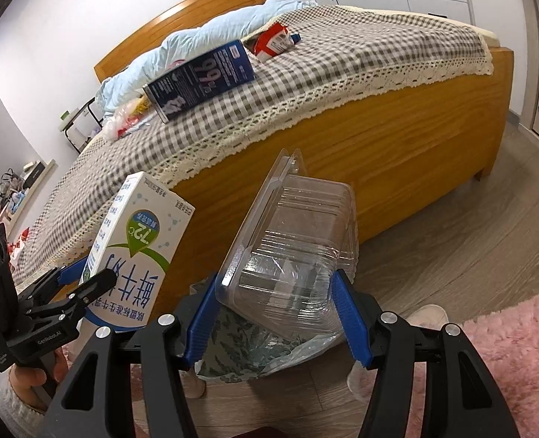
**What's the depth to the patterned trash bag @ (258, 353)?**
Roughly 0.459 m.

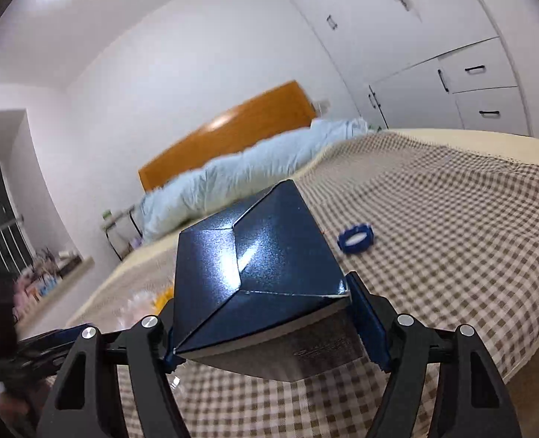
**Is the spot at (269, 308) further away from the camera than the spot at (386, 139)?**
No.

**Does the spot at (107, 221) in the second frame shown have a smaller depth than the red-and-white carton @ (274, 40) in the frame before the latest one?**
No.

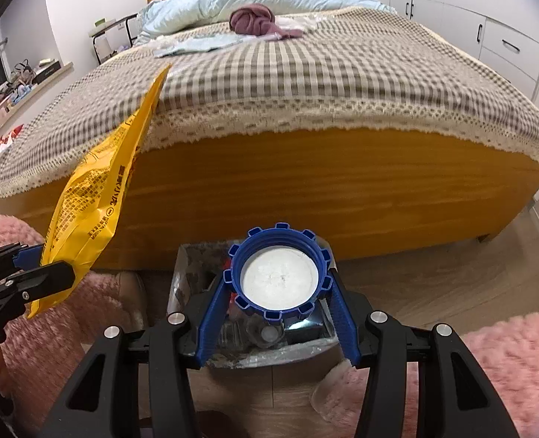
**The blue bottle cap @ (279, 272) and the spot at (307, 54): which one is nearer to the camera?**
The blue bottle cap @ (279, 272).

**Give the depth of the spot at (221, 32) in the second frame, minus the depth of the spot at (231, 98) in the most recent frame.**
1.463 m.

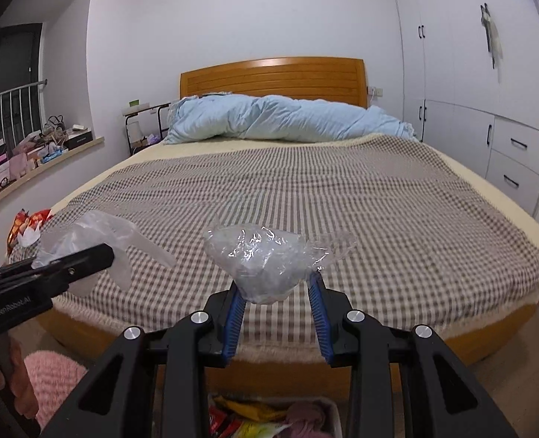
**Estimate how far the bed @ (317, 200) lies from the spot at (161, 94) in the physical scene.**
Roughly 2.307 m.

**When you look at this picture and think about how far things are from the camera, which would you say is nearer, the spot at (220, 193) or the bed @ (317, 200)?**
The bed @ (317, 200).

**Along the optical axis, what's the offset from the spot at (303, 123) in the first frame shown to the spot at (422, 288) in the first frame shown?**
Roughly 0.161 m.

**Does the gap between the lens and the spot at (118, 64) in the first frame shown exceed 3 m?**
No.

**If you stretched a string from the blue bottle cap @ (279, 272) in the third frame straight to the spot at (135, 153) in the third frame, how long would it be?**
Roughly 0.123 m.

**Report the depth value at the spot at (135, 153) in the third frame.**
Roughly 0.134 m.

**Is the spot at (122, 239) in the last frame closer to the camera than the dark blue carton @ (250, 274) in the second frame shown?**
No.

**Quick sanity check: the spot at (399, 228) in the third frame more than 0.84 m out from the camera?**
No.

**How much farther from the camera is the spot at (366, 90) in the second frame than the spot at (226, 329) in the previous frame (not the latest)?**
1.171 m.

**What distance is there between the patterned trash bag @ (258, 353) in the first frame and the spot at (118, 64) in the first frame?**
Roughly 2.449 m.

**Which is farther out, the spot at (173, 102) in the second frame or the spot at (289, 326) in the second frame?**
The spot at (173, 102) in the second frame.

